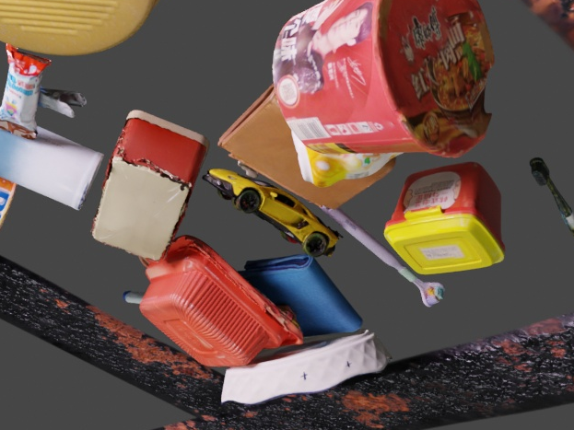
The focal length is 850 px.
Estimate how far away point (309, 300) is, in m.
0.966
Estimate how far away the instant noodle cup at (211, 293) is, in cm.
96.8
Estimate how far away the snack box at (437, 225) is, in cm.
74.6
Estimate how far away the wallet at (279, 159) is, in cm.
76.4
